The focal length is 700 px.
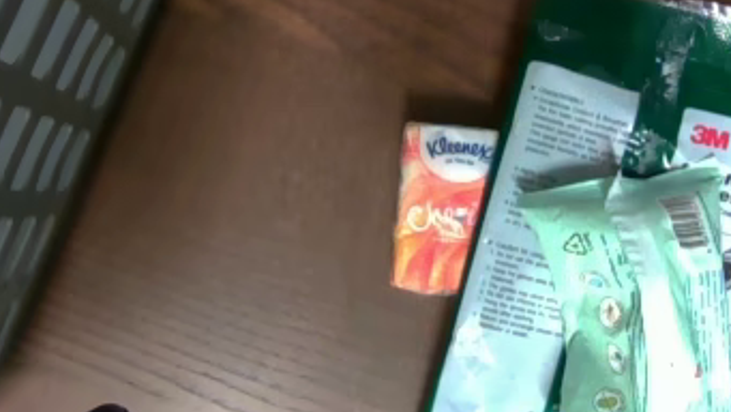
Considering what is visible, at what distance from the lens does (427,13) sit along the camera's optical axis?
34.0 cm

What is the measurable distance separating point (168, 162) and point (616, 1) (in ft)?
0.712

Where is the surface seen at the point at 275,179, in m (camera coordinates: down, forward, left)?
(-0.013, 0.337, 0.042)

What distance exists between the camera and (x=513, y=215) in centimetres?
29.7

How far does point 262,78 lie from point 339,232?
0.271 ft

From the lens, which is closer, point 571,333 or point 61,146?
point 61,146

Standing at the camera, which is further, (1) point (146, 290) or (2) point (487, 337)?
(1) point (146, 290)

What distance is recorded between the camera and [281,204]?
33.6cm

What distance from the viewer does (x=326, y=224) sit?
33.6 centimetres

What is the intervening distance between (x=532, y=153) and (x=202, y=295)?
0.166 metres

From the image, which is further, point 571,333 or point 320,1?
point 320,1

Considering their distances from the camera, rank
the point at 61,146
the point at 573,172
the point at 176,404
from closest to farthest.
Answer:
the point at 61,146 → the point at 573,172 → the point at 176,404

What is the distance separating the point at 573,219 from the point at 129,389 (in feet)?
0.711

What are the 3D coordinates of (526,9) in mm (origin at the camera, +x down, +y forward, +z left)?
(-97, 340, -80)

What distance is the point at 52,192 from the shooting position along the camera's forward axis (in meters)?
0.277

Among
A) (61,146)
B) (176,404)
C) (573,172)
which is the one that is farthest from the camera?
(176,404)

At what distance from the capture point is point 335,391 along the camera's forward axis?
0.333m

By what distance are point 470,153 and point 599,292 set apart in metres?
0.081

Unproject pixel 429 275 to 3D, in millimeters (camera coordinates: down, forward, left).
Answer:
(31, 309, -29)

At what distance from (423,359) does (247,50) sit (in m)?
0.170

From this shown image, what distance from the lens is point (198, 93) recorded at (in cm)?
33.8

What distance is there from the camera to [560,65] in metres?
0.294

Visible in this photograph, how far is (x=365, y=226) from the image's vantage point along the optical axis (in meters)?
0.336
